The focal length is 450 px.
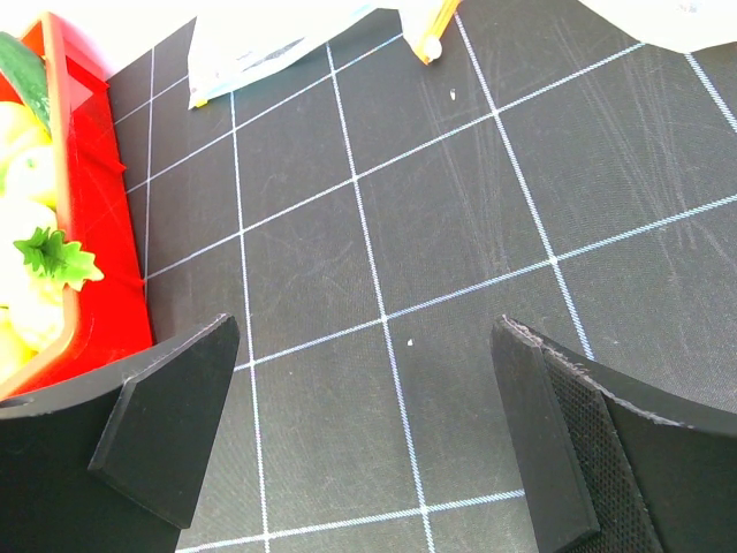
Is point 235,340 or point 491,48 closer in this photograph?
point 235,340

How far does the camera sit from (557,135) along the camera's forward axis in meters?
0.265

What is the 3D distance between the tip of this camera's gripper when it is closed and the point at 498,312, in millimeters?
125

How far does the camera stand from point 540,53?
287 mm

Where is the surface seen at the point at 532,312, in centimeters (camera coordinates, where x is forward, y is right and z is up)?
(24.2, 8.7, -2.0)

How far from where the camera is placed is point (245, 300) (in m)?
0.335

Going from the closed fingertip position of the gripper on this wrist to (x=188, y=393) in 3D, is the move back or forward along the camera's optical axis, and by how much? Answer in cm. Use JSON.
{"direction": "back", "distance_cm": 4.0}

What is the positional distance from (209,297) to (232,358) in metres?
0.226

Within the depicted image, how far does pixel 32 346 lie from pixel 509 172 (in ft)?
1.237

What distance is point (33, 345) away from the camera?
0.348m

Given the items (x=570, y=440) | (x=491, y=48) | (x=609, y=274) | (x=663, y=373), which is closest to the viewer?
(x=570, y=440)

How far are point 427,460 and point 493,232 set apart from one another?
0.134m

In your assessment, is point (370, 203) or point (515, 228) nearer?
point (515, 228)

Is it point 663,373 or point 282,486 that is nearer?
point 663,373

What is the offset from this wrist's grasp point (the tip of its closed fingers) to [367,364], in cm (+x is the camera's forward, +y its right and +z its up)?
(12.6, 0.1, -3.6)

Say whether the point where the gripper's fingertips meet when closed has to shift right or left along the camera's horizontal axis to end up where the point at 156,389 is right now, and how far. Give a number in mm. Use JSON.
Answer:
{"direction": "left", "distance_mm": 42}

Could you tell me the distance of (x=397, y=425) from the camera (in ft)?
0.839

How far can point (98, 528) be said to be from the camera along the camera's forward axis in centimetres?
7.9

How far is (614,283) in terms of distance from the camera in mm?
228

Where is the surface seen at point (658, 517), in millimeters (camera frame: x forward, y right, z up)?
(65, 42, -35)

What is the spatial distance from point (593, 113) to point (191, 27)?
44.0 centimetres

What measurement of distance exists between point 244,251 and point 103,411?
0.284 m

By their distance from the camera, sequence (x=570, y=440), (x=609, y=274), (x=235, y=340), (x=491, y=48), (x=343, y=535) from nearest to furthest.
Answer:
(x=570, y=440) → (x=235, y=340) → (x=609, y=274) → (x=343, y=535) → (x=491, y=48)

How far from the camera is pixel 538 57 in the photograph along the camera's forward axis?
0.942ft

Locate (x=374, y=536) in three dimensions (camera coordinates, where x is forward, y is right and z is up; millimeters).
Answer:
(243, 2, -141)

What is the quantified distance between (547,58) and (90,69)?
1.643ft

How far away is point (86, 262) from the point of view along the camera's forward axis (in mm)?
305
